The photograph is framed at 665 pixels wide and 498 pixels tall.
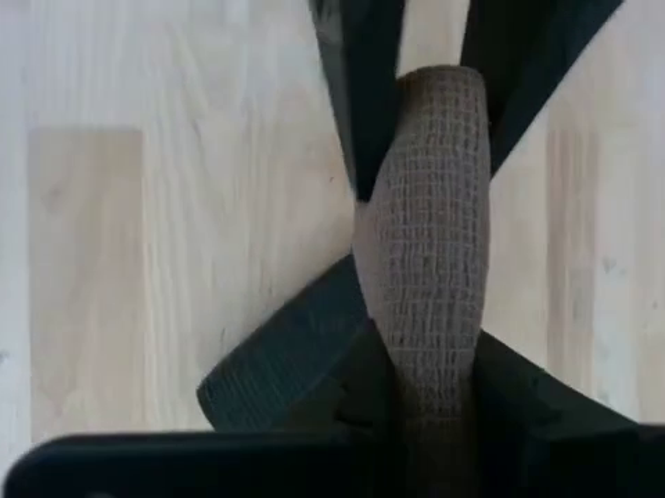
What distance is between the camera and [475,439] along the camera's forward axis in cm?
7.4

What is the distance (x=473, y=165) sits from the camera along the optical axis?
0.09 metres

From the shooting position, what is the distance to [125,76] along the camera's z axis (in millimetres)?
208

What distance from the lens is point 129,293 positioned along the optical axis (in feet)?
0.68

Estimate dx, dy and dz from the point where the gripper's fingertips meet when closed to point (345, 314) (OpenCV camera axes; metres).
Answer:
(-0.015, 0.006, 0.071)

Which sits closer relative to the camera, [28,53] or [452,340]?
[452,340]

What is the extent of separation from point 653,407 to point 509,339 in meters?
0.08

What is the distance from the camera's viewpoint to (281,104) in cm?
20.7

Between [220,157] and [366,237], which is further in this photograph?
[220,157]

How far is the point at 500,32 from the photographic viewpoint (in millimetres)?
94

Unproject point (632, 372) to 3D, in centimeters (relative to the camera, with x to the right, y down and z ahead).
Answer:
(14.5, 6.0, 20.2)

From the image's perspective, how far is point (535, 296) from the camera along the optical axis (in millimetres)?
203

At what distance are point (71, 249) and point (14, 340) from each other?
4.6cm

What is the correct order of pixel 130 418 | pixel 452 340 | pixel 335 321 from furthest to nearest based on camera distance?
1. pixel 130 418
2. pixel 335 321
3. pixel 452 340

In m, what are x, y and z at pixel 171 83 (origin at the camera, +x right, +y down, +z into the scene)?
(-0.071, -0.074, 0.207)

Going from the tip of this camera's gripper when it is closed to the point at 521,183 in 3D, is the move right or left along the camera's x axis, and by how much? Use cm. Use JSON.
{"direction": "right", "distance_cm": 6.9}

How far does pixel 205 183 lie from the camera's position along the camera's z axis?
20.6 centimetres

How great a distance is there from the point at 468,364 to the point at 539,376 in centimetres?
1.2

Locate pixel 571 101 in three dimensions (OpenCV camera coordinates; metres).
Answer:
(0.115, -0.071, 0.206)

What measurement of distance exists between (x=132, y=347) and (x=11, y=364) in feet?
0.17

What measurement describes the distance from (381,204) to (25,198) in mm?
185

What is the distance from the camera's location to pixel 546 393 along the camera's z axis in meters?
0.06

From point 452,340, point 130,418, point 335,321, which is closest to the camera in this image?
point 452,340

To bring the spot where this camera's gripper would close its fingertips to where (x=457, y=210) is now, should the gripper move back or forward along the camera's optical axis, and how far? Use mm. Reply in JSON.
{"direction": "back", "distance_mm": 25}

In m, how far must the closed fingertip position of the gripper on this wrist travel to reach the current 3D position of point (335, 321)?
0.07

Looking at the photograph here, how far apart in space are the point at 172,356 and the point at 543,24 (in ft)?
0.62
